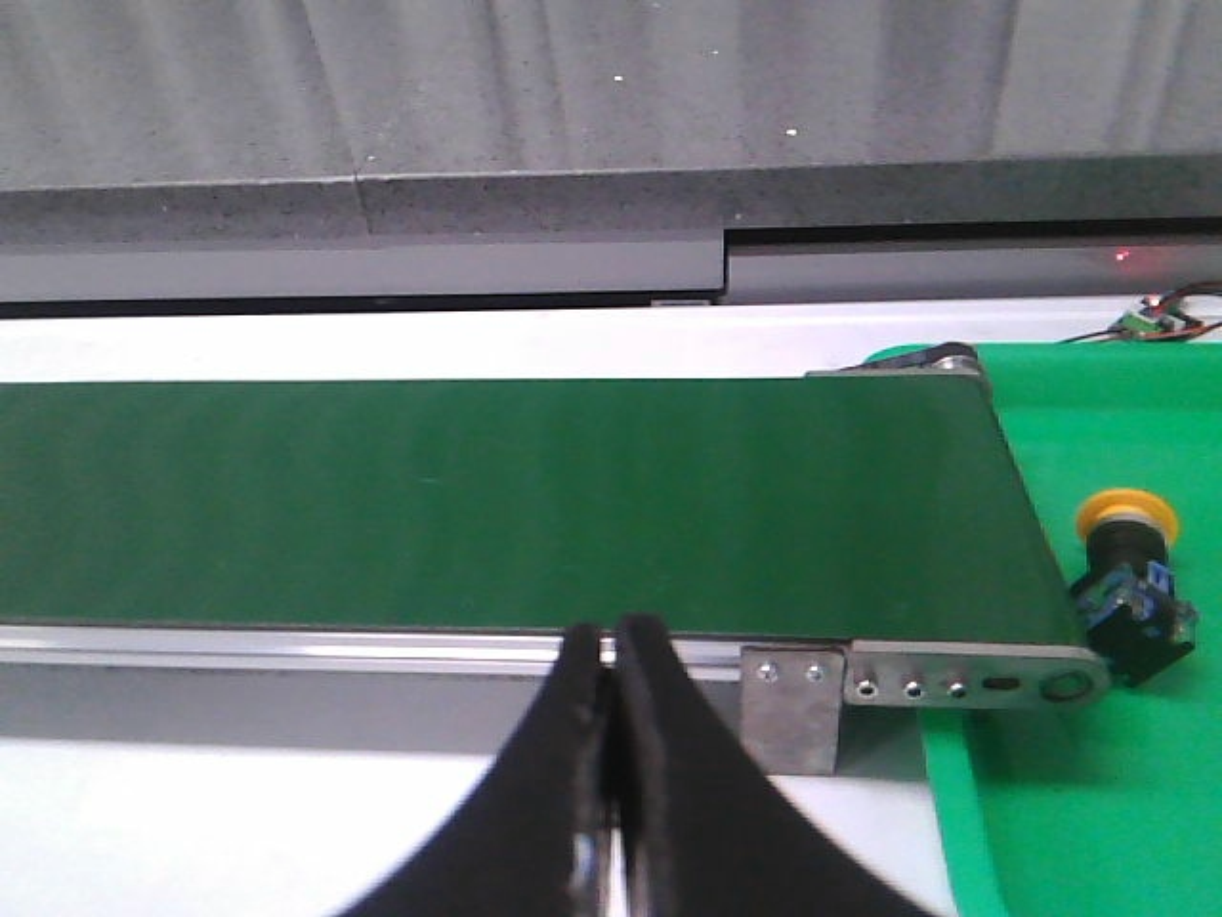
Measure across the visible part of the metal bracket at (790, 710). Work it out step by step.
Real size ≈ 3.3 cm
Edge pixels: (741, 709), (839, 712)
Size in pixels = √((839 - 741)² + (712 - 709)²) = 98 px
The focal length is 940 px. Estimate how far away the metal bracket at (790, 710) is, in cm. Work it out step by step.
Distance from the camera = focal length · real size / size in pixels = 940 · 3.3 / 98 = 31.7 cm
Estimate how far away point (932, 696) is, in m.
0.31
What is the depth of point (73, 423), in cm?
43.6
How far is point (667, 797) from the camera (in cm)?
7.6
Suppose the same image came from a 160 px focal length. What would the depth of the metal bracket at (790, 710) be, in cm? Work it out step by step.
Distance from the camera = focal length · real size / size in pixels = 160 · 3.3 / 98 = 5.4 cm
